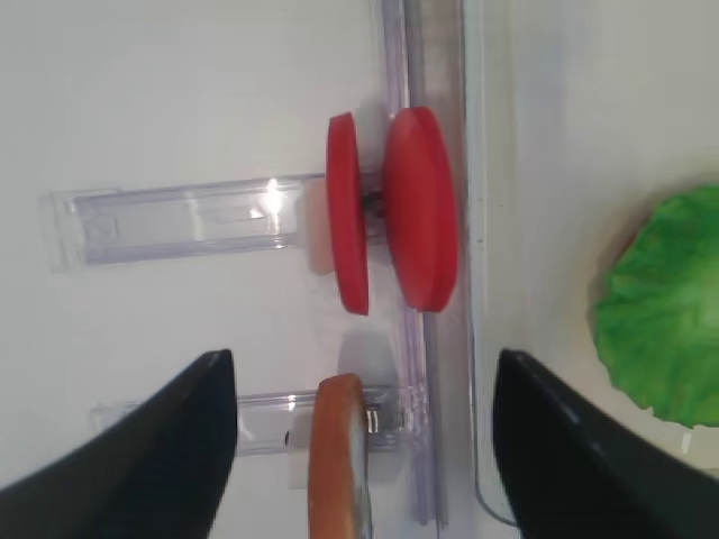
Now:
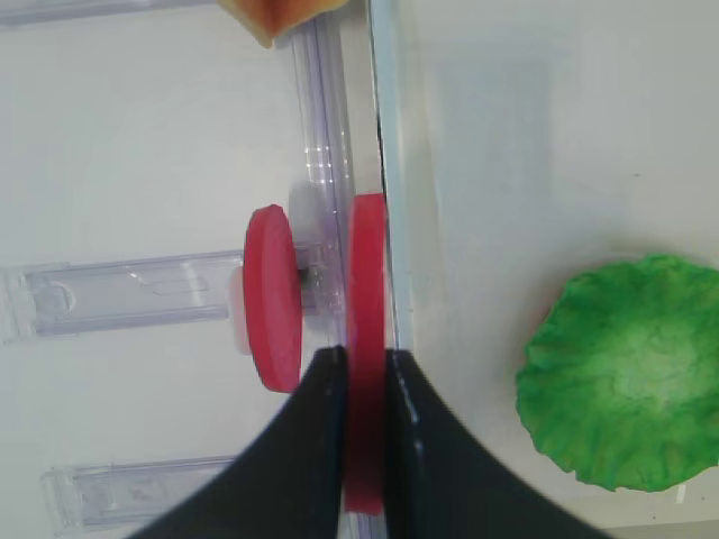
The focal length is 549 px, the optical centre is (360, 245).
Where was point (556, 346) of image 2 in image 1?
[640, 275]
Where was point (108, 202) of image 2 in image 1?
[161, 122]
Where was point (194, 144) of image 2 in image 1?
[253, 57]
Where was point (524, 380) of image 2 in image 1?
[604, 311]
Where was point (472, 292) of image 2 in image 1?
[547, 221]
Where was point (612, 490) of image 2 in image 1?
[690, 427]
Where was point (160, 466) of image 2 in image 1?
hidden
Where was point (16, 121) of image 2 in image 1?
[62, 32]
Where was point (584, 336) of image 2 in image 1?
[671, 265]
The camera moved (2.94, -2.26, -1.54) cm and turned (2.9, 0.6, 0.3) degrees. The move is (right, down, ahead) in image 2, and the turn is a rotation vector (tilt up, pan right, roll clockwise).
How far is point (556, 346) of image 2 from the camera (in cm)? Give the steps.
Same point in image 1: (640, 275)
Lens distortion: small
Without the rotation = (640, 275) rotated by (-2.9, -0.6, -0.3) degrees = (634, 301)
Shift in x = 634 - 556 = 78 px
Pixels from centre = 634 - 360 = 274 px
Depth = (focal length * move right - pixels from centre * move ahead) / shift = (549 * 2.94 - 274 * (-1.54)) / 78 = (1614.06 - (-421.96)) / 78 = 2036.02 / 78 = 26.1 cm
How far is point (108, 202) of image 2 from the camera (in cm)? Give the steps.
Same point in image 1: (161, 122)
Lens distortion: small
Without the rotation = (161, 122) rotated by (-2.9, -0.6, -0.3) degrees = (156, 152)
Shift in y = 152 - 202 = -50 px
Pixels from centre = 152 - 245 = -93 px
Depth = (focal length * move down - pixels from centre * move ahead) / shift = (549 * (-2.26) - (-93) * (-1.54)) / (-50) = (-1240.74 - 143.22) / (-50) = -1383.96 / (-50) = 27.7 cm
